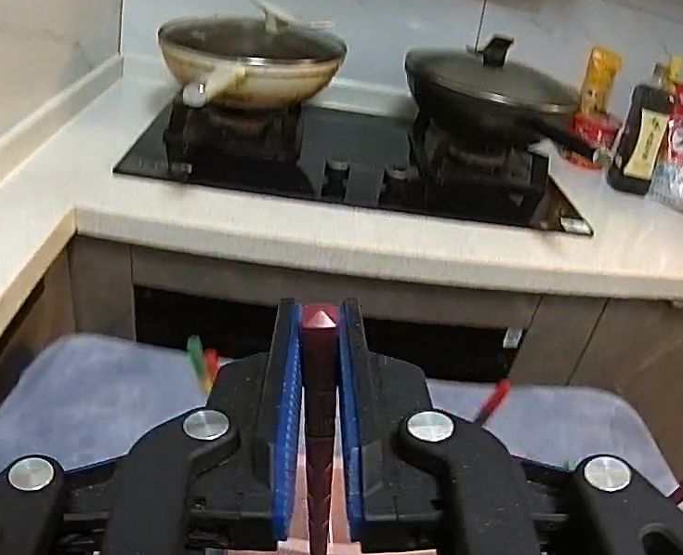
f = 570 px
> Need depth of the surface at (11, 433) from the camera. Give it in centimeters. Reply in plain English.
Roughly 46.2cm from the viewpoint.
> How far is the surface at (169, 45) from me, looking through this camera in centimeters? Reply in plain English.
81.7cm.
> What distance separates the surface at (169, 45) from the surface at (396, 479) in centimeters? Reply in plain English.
About 87.9cm, straight-line.
